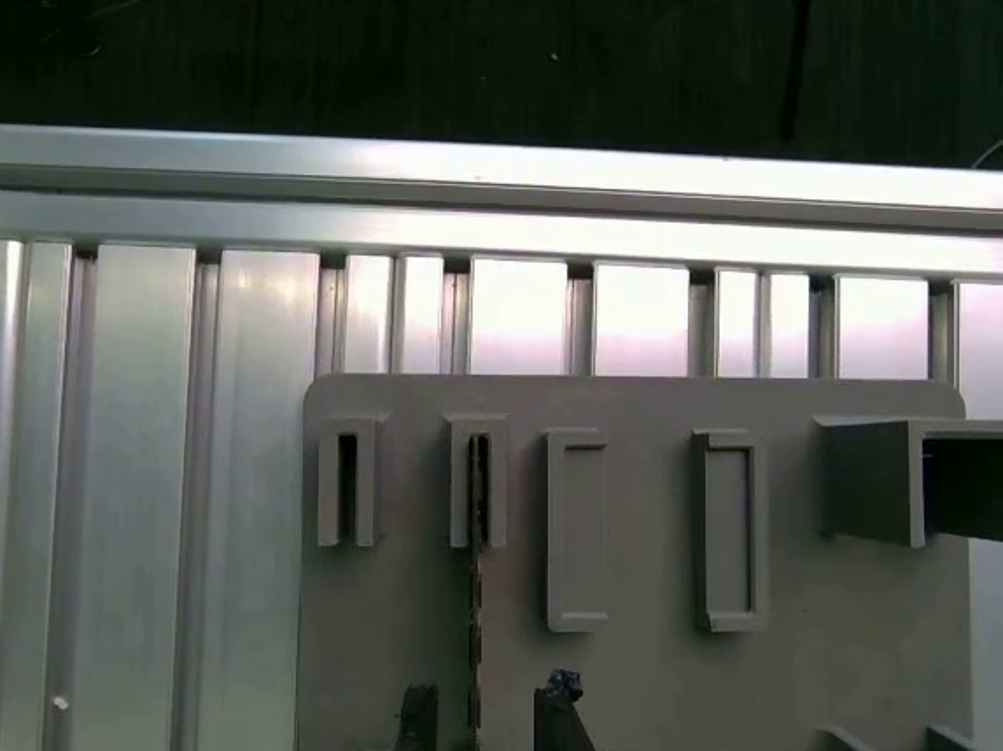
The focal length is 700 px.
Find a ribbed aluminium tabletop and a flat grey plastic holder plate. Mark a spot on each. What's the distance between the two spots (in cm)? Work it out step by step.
Ribbed aluminium tabletop: at (111, 517), depth ≈ 21.6 cm
Flat grey plastic holder plate: at (655, 694), depth ≈ 21.1 cm
Difference in the image plane ≈ 17.7 cm
Depth difference = 21.6 − 21.1 = 0.5 cm
Straight-line distance = √(difference in the image plane² + depth difference²) = √(17.7² + 0.5²) = 17.7 cm
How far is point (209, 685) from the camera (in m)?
0.215
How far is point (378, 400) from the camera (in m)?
0.213
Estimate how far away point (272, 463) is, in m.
0.216
